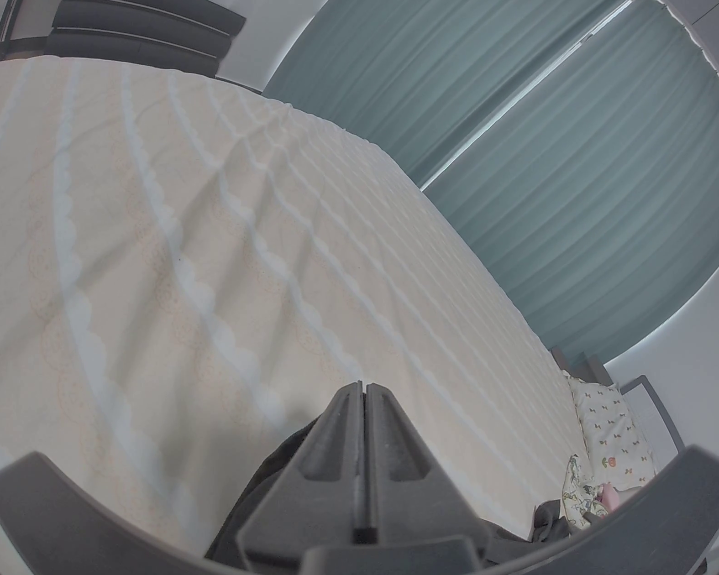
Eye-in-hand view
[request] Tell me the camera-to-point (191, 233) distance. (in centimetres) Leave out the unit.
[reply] 15.9
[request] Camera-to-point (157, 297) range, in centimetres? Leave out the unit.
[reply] 12.0
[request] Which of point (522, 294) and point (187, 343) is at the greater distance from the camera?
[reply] point (522, 294)
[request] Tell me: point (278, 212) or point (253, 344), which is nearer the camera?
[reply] point (253, 344)
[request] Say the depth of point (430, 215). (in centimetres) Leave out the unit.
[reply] 83.6
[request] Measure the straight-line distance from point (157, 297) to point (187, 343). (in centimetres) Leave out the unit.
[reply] 3.5
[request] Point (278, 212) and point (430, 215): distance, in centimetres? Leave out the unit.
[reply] 71.3
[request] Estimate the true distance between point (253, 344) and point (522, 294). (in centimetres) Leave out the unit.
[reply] 159.1
